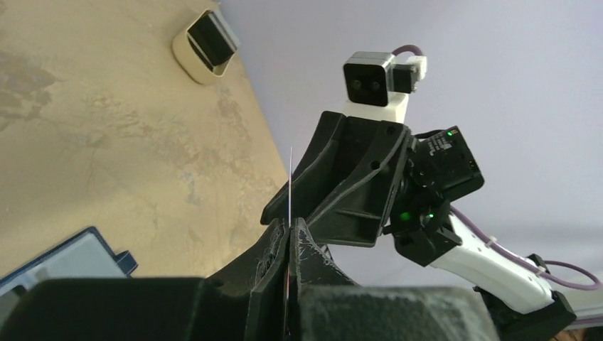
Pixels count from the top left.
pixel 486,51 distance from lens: 63 cm
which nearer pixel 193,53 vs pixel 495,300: pixel 495,300
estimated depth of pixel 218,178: 55 cm
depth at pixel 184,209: 45 cm
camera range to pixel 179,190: 46 cm
